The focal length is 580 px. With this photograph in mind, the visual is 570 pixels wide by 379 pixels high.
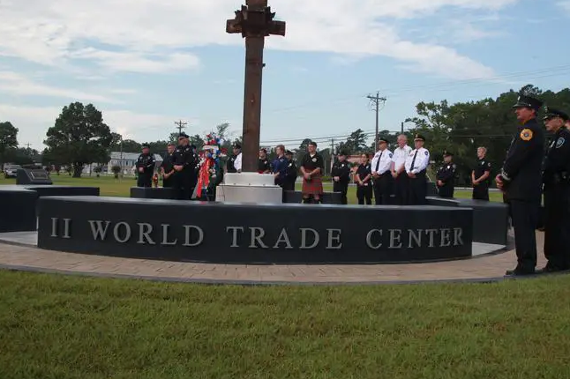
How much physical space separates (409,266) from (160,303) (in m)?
3.48

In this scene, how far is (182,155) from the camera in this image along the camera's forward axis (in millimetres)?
12820

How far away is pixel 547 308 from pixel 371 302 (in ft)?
4.58

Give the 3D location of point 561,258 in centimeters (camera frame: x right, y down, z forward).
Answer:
(326, 82, 678)

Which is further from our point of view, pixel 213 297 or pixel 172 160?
pixel 172 160

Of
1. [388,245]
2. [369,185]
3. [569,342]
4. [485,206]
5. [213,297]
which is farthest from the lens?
[369,185]

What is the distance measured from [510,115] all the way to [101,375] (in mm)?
78571

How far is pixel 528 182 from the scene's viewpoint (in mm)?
6359

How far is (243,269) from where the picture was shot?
6405 mm

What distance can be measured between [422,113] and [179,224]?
7128cm

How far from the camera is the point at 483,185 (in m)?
13.4

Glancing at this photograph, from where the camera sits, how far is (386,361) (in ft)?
11.1

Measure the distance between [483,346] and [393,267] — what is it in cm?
319

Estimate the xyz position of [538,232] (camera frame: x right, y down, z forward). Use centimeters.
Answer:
(561, 95, 1271)

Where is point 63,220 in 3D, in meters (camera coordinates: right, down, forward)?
(-2.75, 0.39, 7.34)

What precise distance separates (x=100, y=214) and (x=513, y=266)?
5144 millimetres

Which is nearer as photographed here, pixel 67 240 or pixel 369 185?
pixel 67 240

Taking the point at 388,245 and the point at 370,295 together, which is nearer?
the point at 370,295

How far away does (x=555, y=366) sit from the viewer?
10.9ft

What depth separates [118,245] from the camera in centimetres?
704

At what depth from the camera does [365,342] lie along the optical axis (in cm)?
371

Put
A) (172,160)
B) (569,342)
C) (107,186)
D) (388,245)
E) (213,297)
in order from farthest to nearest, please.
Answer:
(107,186) → (172,160) → (388,245) → (213,297) → (569,342)

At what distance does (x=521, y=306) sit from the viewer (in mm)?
4617
